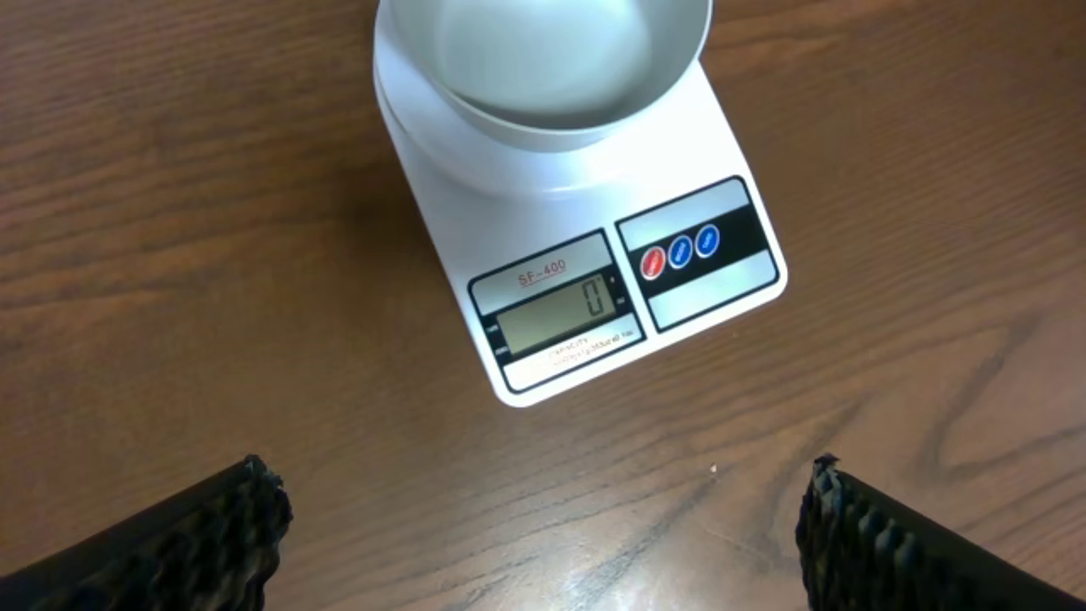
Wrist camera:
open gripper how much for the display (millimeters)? 19
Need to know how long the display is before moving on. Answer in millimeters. 51
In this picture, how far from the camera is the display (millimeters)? 250
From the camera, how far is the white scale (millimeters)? 253
